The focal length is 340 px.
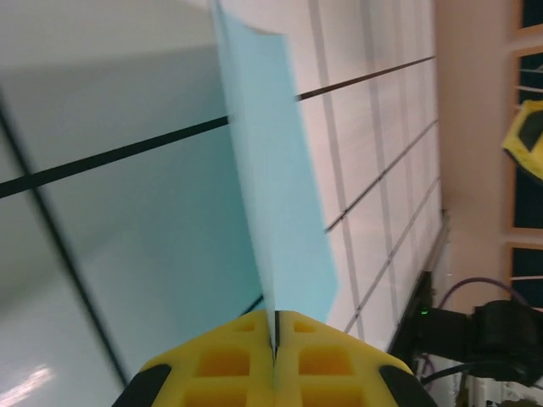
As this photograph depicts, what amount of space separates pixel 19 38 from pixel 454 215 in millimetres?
753

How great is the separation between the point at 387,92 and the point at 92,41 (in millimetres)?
312

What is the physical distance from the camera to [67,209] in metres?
0.11

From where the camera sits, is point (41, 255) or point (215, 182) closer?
point (41, 255)

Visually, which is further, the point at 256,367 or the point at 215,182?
the point at 215,182

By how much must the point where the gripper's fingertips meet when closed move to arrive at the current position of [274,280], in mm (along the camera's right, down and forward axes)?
(1, 11, 109)

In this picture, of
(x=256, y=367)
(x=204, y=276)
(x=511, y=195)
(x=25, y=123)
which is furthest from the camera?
(x=511, y=195)

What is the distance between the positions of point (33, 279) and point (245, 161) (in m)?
0.11

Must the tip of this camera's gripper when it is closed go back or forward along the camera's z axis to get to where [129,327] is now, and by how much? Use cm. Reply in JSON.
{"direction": "forward", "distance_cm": 3.4}

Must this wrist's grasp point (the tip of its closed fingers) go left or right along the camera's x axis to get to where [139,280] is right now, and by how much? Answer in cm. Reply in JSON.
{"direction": "left", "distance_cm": 5.2}

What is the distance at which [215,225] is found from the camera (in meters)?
0.16

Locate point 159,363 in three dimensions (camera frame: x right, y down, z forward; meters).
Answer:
(-0.021, 0.030, 0.063)

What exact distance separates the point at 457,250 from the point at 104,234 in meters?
0.76

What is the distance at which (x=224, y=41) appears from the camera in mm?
162

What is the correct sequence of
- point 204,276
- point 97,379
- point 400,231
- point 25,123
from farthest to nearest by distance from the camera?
point 400,231 → point 204,276 → point 97,379 → point 25,123

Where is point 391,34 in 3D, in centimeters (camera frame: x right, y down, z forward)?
(13.2, -18.5, 36.0)

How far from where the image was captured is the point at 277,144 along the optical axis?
7.91 inches

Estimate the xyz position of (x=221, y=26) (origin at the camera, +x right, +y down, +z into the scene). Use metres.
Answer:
(-0.023, -0.085, 0.159)

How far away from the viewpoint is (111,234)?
121 mm

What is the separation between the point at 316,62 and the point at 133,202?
16.8cm

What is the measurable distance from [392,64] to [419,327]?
33.4 cm

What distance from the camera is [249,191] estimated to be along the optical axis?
0.18 meters

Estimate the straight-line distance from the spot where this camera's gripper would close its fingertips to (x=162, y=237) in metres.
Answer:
0.07

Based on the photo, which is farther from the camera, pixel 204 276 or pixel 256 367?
pixel 204 276

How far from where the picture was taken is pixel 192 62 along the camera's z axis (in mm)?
147

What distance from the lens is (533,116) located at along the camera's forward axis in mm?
205

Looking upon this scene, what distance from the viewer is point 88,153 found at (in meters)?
0.11
